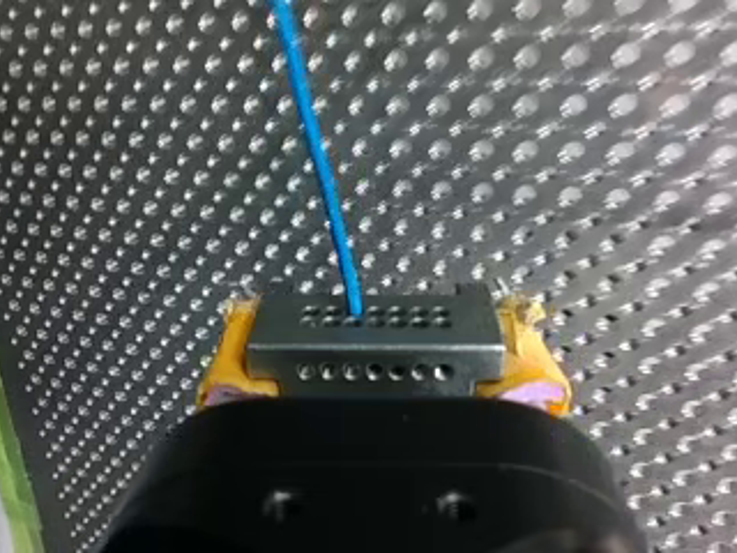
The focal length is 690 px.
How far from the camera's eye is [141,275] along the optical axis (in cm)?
43.7

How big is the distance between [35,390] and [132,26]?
29.9 centimetres

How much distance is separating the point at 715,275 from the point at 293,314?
24.0 cm

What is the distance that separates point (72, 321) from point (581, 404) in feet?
1.12

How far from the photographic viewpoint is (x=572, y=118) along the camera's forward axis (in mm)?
299

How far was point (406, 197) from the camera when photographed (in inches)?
13.54

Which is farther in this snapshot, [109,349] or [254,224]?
[109,349]

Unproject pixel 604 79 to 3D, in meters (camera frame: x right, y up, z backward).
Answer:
(0.098, 0.082, -0.289)

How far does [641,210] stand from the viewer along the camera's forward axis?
302 mm

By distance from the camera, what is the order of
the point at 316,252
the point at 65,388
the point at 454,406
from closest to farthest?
the point at 454,406 < the point at 316,252 < the point at 65,388

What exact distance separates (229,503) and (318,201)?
299 millimetres

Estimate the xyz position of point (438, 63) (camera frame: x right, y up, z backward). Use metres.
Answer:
(0.032, 0.096, -0.313)

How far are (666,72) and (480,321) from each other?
0.21 meters

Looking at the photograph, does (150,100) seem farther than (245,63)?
Yes

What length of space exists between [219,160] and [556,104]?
18.2 centimetres

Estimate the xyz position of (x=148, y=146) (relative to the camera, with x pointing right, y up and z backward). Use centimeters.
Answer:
(-12.5, 7.4, -39.5)

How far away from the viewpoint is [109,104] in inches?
15.58

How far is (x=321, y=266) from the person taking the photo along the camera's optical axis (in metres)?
0.38

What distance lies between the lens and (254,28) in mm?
342

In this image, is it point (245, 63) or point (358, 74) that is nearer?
point (358, 74)

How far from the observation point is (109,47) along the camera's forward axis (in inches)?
14.98

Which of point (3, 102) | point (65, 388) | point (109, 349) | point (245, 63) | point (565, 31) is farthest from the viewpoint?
point (65, 388)

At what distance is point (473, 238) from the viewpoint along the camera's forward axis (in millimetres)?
338
